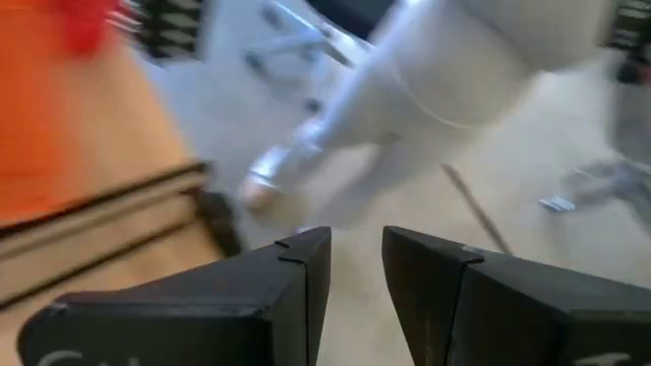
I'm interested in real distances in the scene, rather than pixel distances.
the spot at (151, 164)–the spot at (174, 220) distance - 0.16m
the spot at (174, 220) depth (from camera) - 0.45m
measured depth of the spot at (381, 287) - 1.49m
